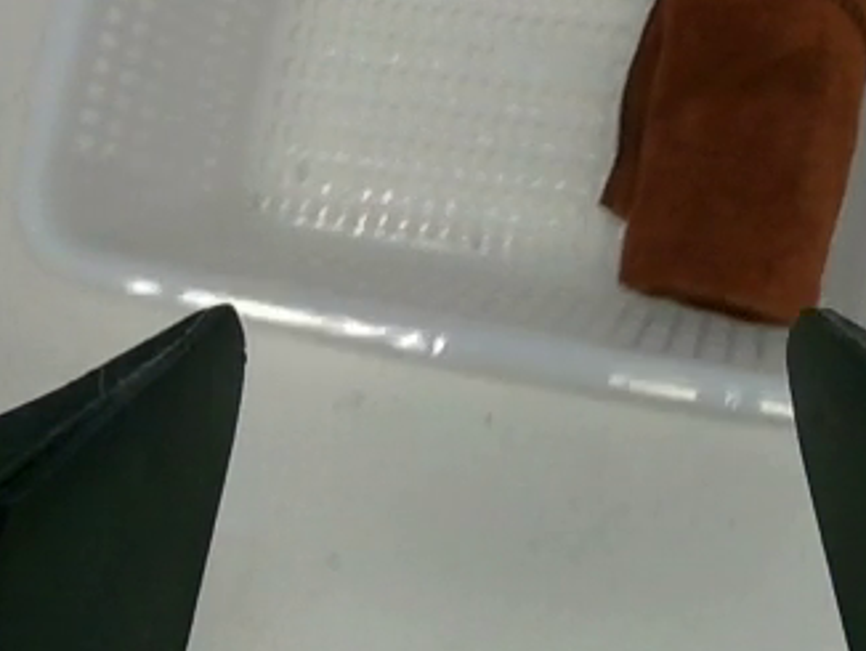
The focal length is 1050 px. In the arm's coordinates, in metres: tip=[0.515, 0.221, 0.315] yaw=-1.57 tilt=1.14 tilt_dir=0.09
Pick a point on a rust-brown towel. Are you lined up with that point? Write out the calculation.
Rust-brown towel: at (758, 49)
Going straight down, the gripper lands at: (657, 425)
Error right in the image ≈ 0.046 m
Error up in the image ≈ 0.129 m
Image right, in the arm's axes = (cos(yaw), sin(yaw)) = (cos(-1.57), sin(-1.57)) = (0.001, -1.000)
Image up, in the arm's axes = (-sin(yaw), cos(yaw)) = (1.000, 0.001)
Move = error right * image right + error up * image up = 0.046 * (0.001, -1.000) + 0.129 * (1.000, 0.001) = (0.129, -0.046) m
Goal = tip + move = (0.515, 0.221) + (0.129, -0.046) = (0.644, 0.175) m
Length of the move = sqrt(0.129^2 + (-0.046)^2) = 0.137 m
Lined up (within 0.02 m)? 0.137 >= 0.02, so no
